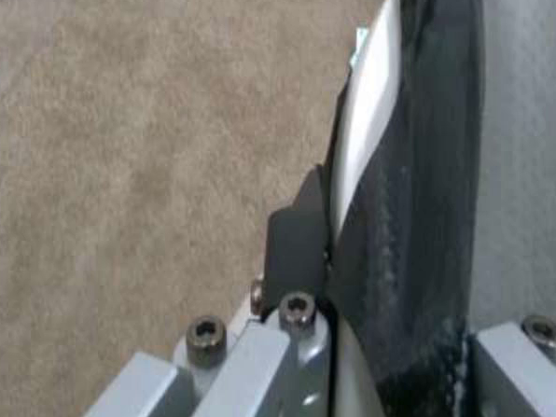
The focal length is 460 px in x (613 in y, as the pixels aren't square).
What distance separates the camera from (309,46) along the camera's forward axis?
32.26 inches

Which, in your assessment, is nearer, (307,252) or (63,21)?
(307,252)

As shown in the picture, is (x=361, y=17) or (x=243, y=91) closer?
(x=243, y=91)

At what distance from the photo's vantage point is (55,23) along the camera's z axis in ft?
2.016

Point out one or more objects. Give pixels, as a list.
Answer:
- black bag (410, 174)

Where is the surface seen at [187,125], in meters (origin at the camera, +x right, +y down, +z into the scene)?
(-0.125, -0.086, 0.635)

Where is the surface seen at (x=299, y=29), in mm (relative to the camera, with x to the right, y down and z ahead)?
(41, -246, 828)

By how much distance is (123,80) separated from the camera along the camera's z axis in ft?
2.039

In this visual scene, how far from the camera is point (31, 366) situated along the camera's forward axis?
44.2 cm

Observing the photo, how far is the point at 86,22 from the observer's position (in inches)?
25.04

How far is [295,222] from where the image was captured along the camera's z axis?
0.377ft

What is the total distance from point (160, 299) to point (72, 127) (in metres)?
0.197

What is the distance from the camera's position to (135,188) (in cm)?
56.3

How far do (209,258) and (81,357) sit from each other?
0.166 m

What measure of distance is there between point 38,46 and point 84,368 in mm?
324

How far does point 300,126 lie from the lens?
0.727 metres

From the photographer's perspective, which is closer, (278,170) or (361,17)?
(278,170)

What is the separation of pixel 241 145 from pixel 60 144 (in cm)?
23.4
